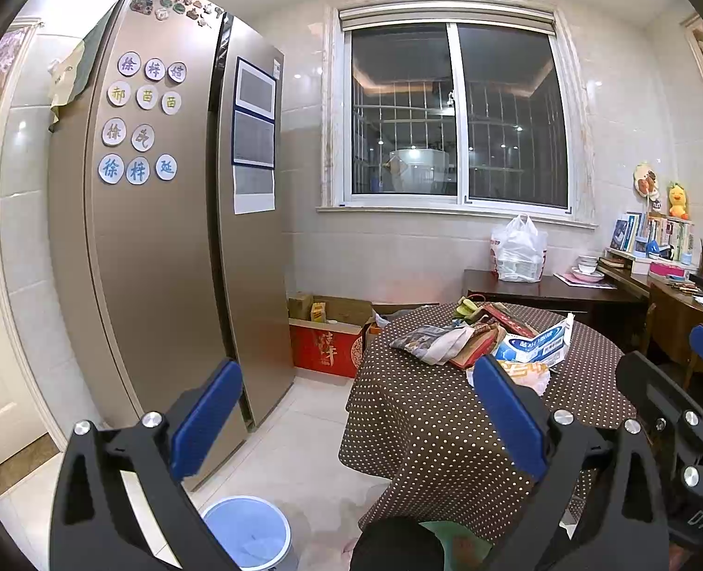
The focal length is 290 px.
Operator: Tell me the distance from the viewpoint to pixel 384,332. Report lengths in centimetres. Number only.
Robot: 59.0
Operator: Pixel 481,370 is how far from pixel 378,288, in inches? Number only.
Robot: 59.5
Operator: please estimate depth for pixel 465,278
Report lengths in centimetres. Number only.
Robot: 125.9
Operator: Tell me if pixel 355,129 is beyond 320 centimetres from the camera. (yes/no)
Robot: no
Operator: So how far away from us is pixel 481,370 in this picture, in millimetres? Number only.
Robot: 98
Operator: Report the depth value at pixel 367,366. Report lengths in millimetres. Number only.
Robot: 479
